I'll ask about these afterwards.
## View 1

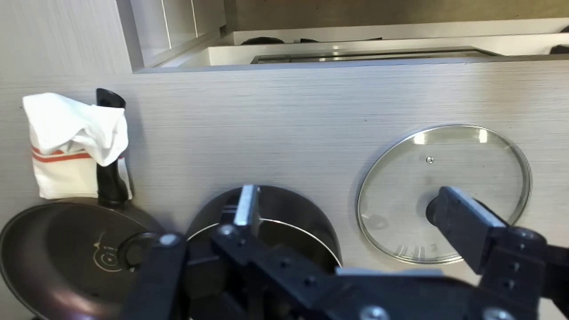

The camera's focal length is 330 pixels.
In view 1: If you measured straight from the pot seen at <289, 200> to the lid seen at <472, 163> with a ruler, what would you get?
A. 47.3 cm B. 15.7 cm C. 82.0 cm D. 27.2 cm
D
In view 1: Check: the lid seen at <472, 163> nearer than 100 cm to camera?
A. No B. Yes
B
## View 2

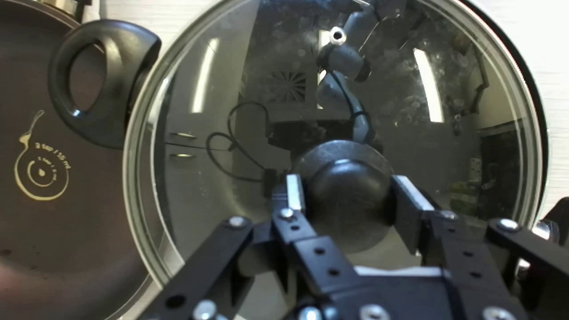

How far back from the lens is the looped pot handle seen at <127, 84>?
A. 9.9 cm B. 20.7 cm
B
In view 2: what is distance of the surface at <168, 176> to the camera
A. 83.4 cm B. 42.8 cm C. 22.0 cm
C
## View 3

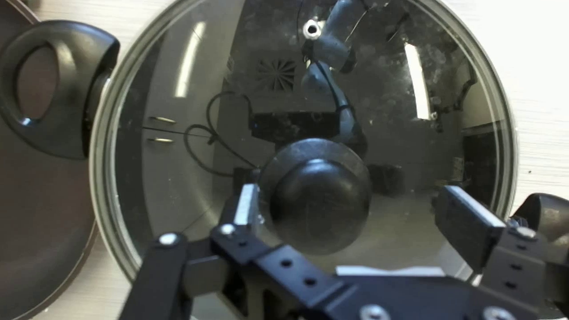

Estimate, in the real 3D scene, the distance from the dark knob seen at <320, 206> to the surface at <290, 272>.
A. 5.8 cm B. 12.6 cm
A
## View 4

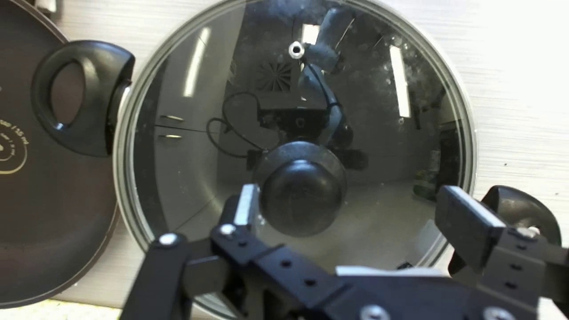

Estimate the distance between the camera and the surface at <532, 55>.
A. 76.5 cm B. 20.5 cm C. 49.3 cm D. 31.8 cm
D
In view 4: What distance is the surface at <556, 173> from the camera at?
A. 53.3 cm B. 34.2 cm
B
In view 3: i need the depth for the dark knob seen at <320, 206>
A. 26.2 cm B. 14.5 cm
B
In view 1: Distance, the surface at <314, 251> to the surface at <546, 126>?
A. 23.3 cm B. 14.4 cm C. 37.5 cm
C
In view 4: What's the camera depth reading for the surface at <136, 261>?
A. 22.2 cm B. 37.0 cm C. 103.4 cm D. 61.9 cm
B
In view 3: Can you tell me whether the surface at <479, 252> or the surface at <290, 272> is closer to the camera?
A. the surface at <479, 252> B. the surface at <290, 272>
B
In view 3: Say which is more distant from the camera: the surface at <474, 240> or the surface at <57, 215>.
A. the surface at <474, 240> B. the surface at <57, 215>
B
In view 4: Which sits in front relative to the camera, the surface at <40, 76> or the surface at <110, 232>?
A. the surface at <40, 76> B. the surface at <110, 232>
A
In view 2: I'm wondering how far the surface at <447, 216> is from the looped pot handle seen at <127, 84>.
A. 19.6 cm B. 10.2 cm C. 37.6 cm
A
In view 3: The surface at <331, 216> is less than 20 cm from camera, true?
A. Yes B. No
A
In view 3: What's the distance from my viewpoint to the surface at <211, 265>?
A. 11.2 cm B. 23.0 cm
A
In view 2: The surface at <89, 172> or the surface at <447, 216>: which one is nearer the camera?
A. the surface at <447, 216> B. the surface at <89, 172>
A
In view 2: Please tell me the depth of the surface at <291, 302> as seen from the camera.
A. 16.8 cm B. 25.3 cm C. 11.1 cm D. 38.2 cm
C
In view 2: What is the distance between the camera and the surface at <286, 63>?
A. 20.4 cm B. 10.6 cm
A
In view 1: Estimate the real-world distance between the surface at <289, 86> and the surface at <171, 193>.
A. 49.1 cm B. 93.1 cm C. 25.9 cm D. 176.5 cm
C
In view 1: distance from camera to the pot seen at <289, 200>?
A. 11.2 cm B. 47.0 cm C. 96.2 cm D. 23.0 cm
B
